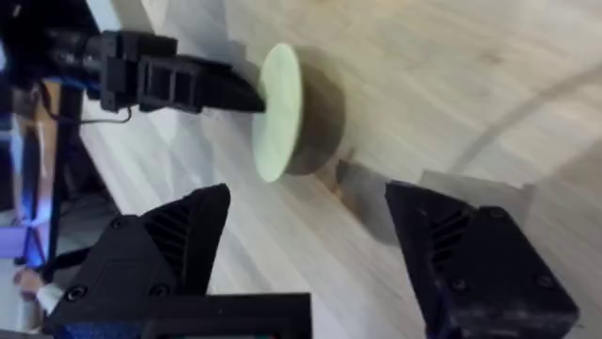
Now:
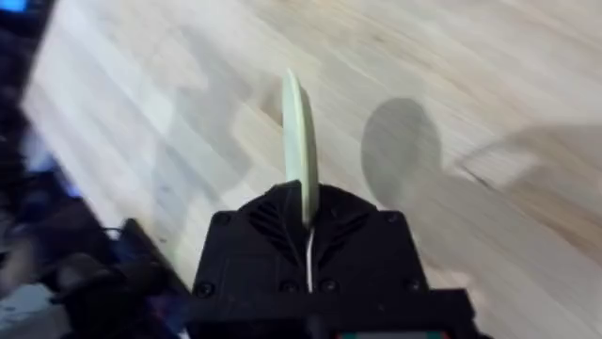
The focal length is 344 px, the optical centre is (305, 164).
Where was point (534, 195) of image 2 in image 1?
out of view
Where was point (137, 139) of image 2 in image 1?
[170, 184]
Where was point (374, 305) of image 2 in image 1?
on the gripper
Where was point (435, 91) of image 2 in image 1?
out of view
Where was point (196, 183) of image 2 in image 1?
[231, 248]
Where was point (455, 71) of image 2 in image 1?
out of view
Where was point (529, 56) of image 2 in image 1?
out of view
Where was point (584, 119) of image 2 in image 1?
out of view
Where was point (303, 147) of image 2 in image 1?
moved
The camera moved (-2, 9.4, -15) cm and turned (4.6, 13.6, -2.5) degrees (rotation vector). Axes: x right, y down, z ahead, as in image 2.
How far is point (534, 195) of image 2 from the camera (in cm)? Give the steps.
Same point in image 1: out of view, so can't triangulate
Depth: about 30.5 cm
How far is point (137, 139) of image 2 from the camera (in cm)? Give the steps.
Same point in image 1: (170, 184)
Lens distortion: small
With the camera's turn undone = (170, 184) rotated by (-4.6, -13.6, 2.5) degrees = (61, 208)
Parallax in x = 61 - 137 = -76 px
Pixels from centre = 61 - 305 = -244 px
Depth = (focal length * move right - pixels from centre * move ahead) / parallax = (344 * (-2) - (-244) * (-15)) / (-76) = (-688 - 3660) / (-76) = -4348 / (-76) = 57.2 cm
